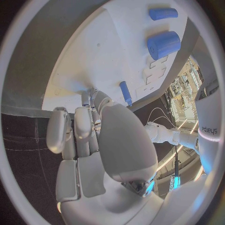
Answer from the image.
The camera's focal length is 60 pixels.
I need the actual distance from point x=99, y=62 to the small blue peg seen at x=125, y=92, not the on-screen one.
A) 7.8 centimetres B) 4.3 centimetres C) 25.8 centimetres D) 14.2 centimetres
A) 7.8 centimetres
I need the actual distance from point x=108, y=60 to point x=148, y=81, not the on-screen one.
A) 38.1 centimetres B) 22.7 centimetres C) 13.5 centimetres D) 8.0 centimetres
C) 13.5 centimetres
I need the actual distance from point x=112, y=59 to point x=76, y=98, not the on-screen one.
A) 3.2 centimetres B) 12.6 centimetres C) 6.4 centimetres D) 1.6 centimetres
B) 12.6 centimetres
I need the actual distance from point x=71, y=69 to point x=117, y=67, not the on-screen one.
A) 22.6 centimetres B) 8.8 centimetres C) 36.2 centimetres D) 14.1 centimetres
B) 8.8 centimetres
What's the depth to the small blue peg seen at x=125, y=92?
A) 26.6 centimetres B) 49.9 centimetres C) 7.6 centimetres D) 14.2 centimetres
D) 14.2 centimetres
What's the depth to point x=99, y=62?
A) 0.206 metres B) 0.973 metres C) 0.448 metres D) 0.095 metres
D) 0.095 metres
